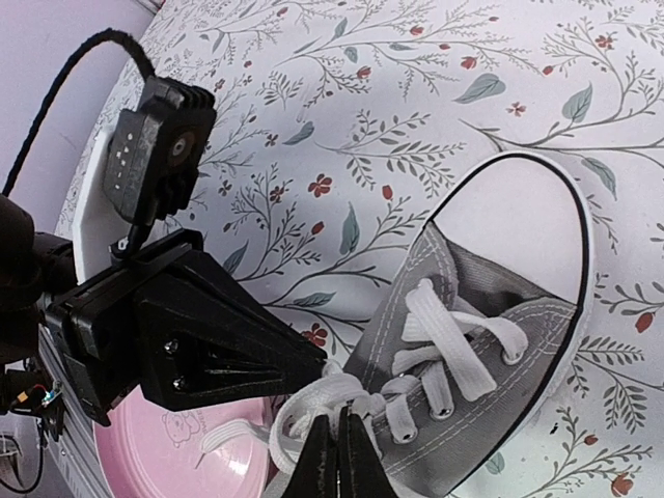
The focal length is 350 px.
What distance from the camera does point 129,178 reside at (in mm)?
108

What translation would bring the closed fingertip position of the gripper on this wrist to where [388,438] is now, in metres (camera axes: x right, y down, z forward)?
(0.018, 0.017, 0.021)

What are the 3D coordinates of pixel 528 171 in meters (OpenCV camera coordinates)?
(0.079, -0.030, 0.126)

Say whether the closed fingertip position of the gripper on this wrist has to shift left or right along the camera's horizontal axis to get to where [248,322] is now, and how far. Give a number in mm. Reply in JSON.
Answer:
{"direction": "left", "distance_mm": 35}

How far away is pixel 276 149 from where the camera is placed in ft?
0.849

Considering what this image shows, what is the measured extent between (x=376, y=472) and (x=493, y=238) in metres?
0.096

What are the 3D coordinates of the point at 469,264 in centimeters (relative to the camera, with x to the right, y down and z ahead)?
(5.2, 0.7, 12.9)

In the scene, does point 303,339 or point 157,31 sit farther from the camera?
point 157,31

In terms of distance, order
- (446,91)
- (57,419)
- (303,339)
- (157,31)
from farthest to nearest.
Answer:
(157,31), (57,419), (446,91), (303,339)

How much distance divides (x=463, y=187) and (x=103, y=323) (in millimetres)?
154

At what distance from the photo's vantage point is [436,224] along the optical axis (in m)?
0.145

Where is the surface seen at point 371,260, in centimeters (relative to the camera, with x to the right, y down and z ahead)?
(2.1, 0.8, 19.8)

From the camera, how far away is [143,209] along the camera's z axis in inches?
4.59

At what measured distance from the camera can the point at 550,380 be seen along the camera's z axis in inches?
4.61

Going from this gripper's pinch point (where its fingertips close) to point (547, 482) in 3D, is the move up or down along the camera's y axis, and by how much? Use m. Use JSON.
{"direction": "down", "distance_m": 0.060}

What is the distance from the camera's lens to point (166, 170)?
0.387 ft

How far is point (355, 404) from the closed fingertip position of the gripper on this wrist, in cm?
2.0

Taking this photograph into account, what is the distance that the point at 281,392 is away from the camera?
0.138 m

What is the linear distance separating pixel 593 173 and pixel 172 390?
23.0 cm

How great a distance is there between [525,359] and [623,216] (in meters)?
0.095

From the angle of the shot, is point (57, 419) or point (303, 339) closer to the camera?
point (303, 339)

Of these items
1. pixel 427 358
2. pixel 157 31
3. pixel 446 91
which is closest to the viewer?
pixel 427 358

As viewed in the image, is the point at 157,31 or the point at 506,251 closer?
the point at 506,251

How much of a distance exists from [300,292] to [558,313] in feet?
0.481

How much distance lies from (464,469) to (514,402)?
35 millimetres

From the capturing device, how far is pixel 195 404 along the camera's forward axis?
0.460ft

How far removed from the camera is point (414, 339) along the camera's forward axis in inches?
4.90
